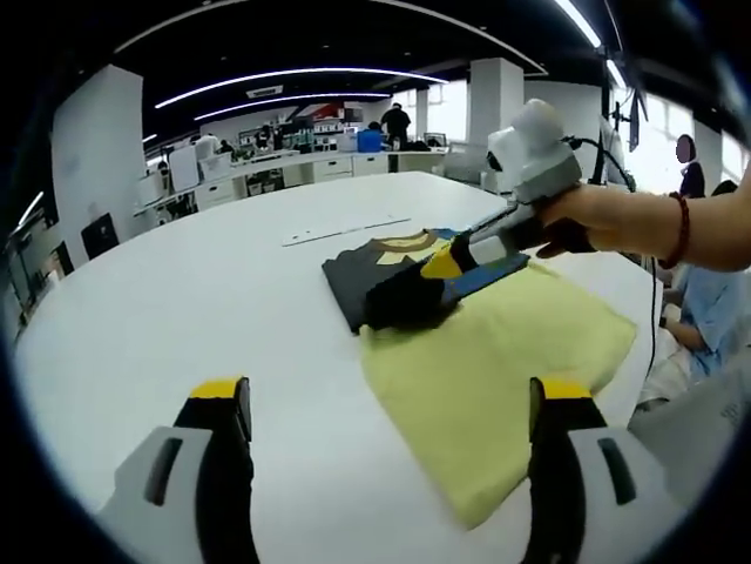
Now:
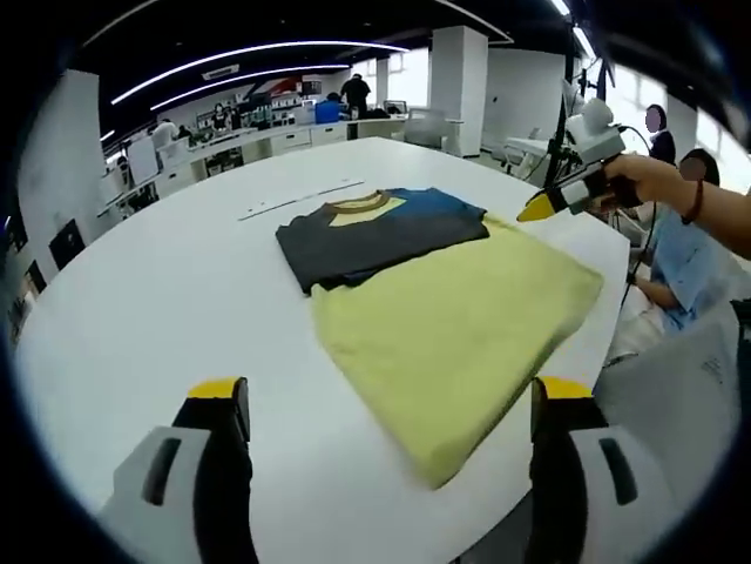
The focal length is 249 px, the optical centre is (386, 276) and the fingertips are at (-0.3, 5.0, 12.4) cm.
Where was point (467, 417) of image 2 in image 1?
[502, 463]
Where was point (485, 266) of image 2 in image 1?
[525, 309]
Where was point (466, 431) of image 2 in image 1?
[501, 477]
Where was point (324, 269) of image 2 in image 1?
[372, 308]
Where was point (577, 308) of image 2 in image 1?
[611, 355]
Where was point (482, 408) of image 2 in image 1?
[517, 454]
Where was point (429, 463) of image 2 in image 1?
[464, 504]
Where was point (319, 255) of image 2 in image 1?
[367, 293]
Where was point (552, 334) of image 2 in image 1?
[587, 381]
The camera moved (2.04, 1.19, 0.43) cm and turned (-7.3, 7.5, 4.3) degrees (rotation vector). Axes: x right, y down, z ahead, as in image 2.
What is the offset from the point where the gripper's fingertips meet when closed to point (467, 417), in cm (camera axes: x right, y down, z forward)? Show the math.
Same point in image 1: (502, 463)
Lens distortion: too large to triangulate
Depth by eye: about 15.5 cm
Right of the camera: about 6.0 cm
Down from the camera: about 10.4 cm
From the fingertips = (right, down, depth) - fingertips = (6.0, 10.4, 15.5) - (-0.3, 5.0, 12.4) = (6.3, 5.4, 3.1) cm
Would closing now pinch that exact spot? no
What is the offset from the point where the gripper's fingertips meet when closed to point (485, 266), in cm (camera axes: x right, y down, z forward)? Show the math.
Same point in image 1: (525, 309)
Lens distortion: too large to triangulate
Depth by eye: about 30.5 cm
Right of the camera: about 12.8 cm
Down from the camera: about -1.3 cm
From the fingertips = (right, down, depth) - fingertips = (12.8, -1.3, 30.5) - (-0.3, 5.0, 12.4) = (13.1, -6.3, 18.1) cm
Would closing now pinch that exact spot? no
